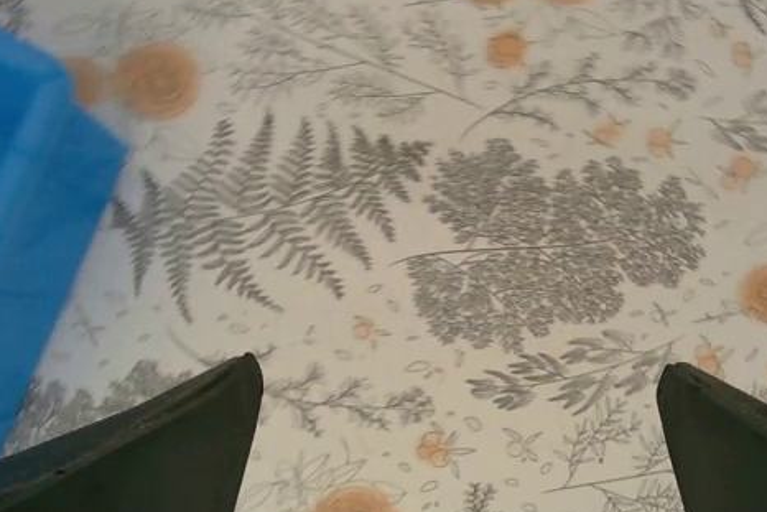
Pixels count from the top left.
Prompt: In order to align with the bin seen at 9,264, should the arm translate left or right?
Response: left

Prompt: Give the along-axis distance from the fingertip plane to the bin seen at 9,264.
Response: 82 mm

